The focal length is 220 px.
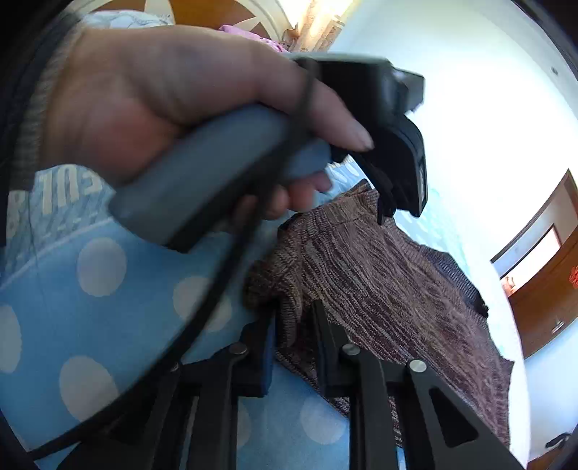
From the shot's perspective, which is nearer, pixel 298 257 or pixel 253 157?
pixel 253 157

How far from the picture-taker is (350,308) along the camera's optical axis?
0.449 feet

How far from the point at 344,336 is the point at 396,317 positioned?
8.2cm

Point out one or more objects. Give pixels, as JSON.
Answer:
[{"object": "black cable", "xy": [217, 289]}]

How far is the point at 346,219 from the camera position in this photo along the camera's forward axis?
19.0cm

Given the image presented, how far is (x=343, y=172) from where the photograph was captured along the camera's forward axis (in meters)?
0.319

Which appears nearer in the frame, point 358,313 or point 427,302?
point 358,313

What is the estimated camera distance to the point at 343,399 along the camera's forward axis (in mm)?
95

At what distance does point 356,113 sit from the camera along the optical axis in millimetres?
78

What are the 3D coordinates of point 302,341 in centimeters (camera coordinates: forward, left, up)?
(10.8, -0.6, -4.8)

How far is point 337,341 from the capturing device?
85mm

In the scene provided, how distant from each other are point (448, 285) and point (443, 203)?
0.845 meters

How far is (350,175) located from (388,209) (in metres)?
0.173

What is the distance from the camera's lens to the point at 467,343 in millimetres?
165

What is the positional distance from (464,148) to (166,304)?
217.1cm

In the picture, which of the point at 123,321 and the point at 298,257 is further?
the point at 298,257

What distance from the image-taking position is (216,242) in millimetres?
124

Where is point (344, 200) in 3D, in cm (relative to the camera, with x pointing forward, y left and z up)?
(21.3, -5.3, 4.8)
